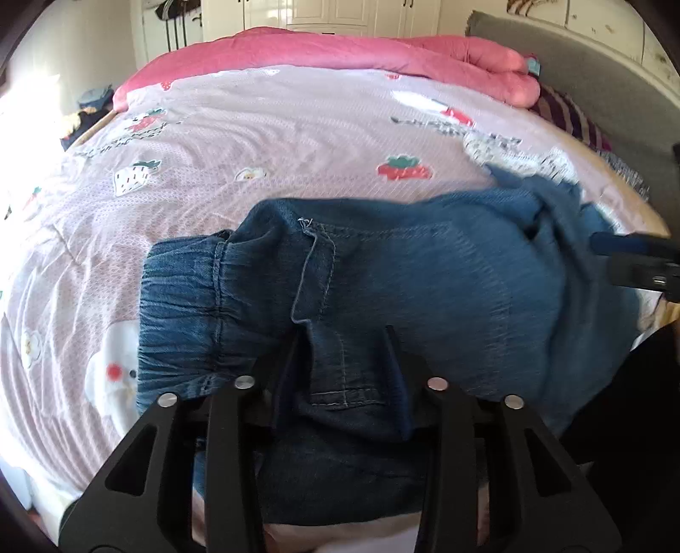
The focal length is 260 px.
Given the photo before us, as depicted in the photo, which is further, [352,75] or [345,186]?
[352,75]

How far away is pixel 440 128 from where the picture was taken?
0.33 meters

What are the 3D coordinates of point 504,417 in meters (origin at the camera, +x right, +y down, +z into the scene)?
(0.045, 0.039, 0.052)

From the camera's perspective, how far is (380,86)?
1.435ft

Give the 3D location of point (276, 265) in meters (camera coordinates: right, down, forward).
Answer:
(-0.025, -0.003, 0.103)

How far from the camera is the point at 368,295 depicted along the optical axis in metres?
0.12

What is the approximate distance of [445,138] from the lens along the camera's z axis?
0.30 meters

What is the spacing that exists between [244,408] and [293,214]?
8.2 cm

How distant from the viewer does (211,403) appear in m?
0.06

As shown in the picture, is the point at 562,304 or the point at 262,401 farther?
the point at 562,304

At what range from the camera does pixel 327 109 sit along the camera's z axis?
33.4cm

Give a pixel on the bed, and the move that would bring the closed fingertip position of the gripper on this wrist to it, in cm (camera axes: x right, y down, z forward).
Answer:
(255, 141), offset (-9.6, -18.5, 13.4)

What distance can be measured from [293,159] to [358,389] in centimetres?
22.5

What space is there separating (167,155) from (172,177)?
0.07m

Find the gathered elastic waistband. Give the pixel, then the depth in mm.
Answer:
(183, 306), 86 mm

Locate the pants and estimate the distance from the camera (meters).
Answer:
(425,289), 0.125 meters

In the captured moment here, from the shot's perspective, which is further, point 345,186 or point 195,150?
point 195,150

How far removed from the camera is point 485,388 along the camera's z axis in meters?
0.10

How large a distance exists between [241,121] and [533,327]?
383 mm

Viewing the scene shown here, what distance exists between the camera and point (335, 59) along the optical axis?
1.707ft

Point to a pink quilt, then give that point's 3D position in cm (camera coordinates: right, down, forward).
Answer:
(361, 55), at (6.1, -57.6, 52.3)
